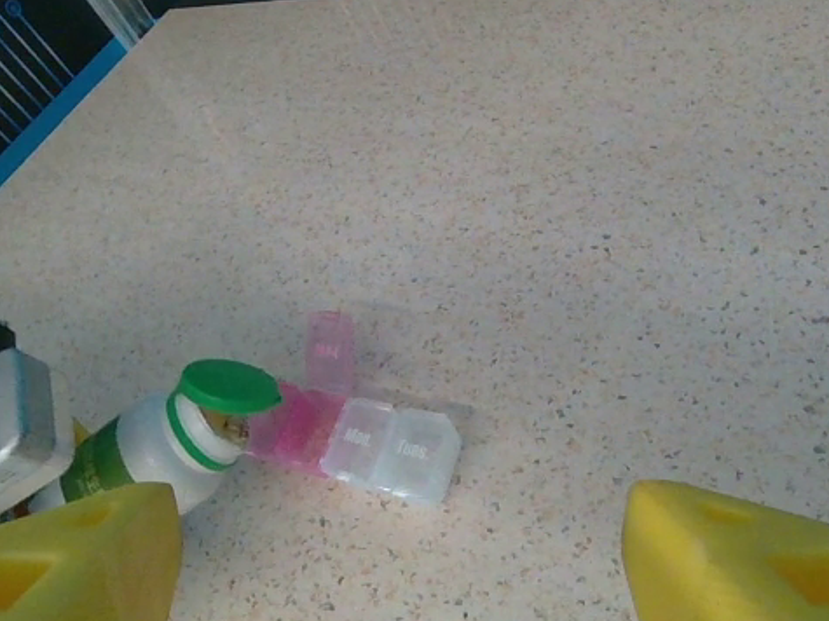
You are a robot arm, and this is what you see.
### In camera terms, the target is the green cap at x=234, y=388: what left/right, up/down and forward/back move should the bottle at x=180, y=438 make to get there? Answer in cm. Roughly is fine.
2 cm to the right, 2 cm up, 1 cm forward

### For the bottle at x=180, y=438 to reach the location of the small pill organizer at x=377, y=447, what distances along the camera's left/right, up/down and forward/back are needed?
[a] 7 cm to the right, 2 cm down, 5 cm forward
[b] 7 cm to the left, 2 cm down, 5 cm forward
a

